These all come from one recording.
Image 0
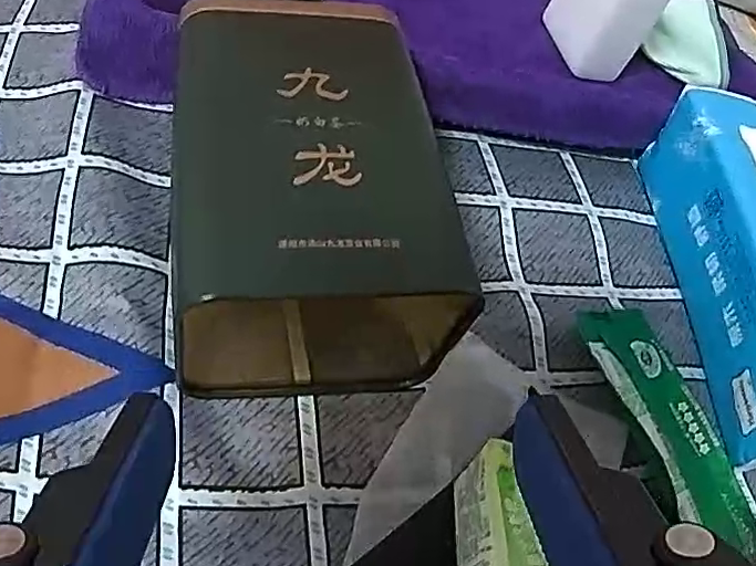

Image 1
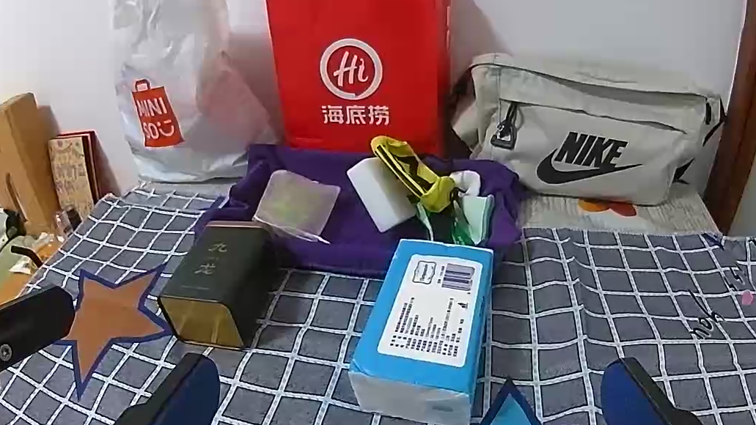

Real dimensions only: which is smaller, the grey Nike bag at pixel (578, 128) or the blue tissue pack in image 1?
The blue tissue pack
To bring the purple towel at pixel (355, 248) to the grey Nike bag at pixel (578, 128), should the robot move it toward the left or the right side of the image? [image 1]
Right
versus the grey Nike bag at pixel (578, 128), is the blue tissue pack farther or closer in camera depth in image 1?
Closer
